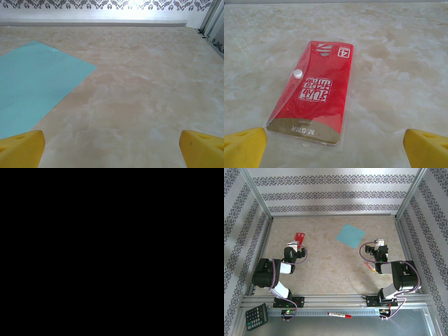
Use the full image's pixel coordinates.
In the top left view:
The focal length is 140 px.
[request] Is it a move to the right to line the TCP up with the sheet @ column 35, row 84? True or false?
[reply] false
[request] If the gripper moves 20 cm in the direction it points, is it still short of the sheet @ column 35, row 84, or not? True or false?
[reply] false
